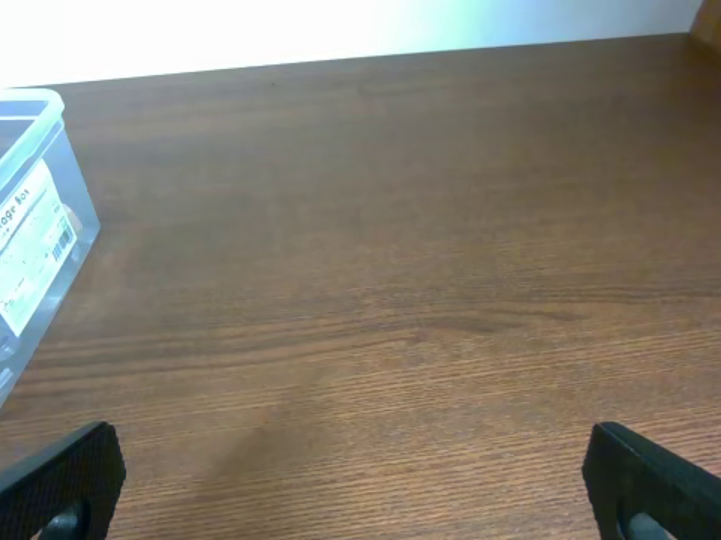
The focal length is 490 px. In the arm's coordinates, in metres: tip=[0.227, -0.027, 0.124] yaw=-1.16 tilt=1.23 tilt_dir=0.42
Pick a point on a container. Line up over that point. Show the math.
Container: at (12, 171)
Where the gripper would land: below the picture
Error right in the picture: about -0.167 m
Error up in the picture: about 0.158 m
Picture right, in the arm's axes = (cos(yaw), sin(yaw)) = (cos(-1.16), sin(-1.16)) = (0.399, -0.917)
Picture up, in the arm's axes = (-sin(yaw), cos(yaw)) = (0.917, 0.399)
Move = error right * picture right + error up * picture up = -0.167 * (0.399, -0.917) + 0.158 * (0.917, 0.399) = (0.078, 0.216) m
Target = tip + move = (0.227, -0.027) + (0.078, 0.216) = (0.305, 0.189) m
Distance to move = sqrt(0.078^2 + 0.216^2) = 0.230 m
Lined up already (within 0.02 m)? 0.230 >= 0.02, so no
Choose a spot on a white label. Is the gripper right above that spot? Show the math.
White label: at (18, 249)
Where the gripper would land: below the picture
Error right in the picture: about -0.171 m
Error up in the picture: about 0.139 m
Picture right, in the arm's axes = (cos(yaw), sin(yaw)) = (cos(-1.16), sin(-1.16)) = (0.399, -0.917)
Picture up, in the arm's axes = (-sin(yaw), cos(yaw)) = (0.917, 0.399)
Move = error right * picture right + error up * picture up = -0.171 * (0.399, -0.917) + 0.139 * (0.917, 0.399) = (0.059, 0.212) m
Target = tip + move = (0.227, -0.027) + (0.059, 0.212) = (0.286, 0.185) m
Distance to move = sqrt(0.059^2 + 0.212^2) = 0.220 m
Lined up (within 0.02 m)? 0.220 >= 0.02, so no
